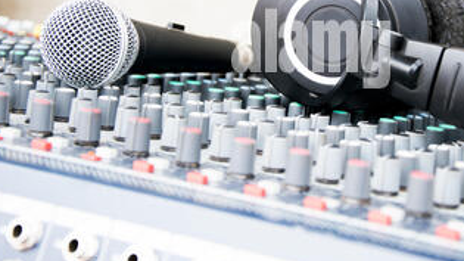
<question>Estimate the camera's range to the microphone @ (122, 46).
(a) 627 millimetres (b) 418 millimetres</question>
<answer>(a) 627 millimetres</answer>
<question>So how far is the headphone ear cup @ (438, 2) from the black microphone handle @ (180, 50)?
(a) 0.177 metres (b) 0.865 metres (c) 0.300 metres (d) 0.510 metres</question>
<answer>(a) 0.177 metres</answer>
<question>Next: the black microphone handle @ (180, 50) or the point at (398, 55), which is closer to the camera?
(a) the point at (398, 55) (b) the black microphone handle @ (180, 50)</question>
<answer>(a) the point at (398, 55)</answer>
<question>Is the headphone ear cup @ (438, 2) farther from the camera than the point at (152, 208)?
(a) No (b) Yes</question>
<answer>(b) Yes</answer>
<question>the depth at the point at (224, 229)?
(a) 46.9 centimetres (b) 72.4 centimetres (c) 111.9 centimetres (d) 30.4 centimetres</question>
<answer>(a) 46.9 centimetres</answer>
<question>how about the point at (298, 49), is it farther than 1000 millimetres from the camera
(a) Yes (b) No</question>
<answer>(b) No</answer>
